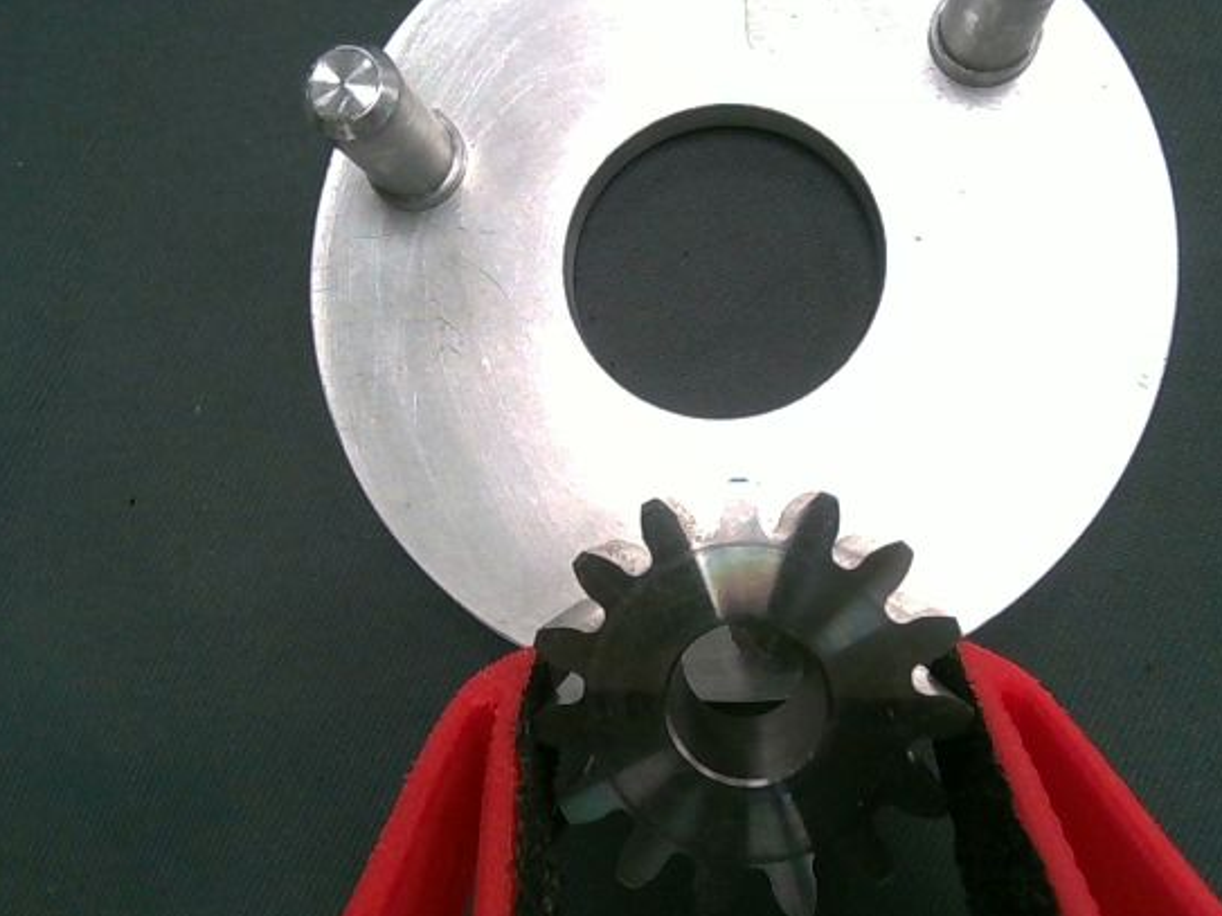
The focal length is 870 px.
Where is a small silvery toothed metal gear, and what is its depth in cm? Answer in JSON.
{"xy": [802, 710], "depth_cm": 8.8}
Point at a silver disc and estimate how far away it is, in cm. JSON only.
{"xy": [977, 430], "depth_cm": 12.9}
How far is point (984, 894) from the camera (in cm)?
7.6
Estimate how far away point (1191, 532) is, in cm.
13.1
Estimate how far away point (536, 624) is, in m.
0.14
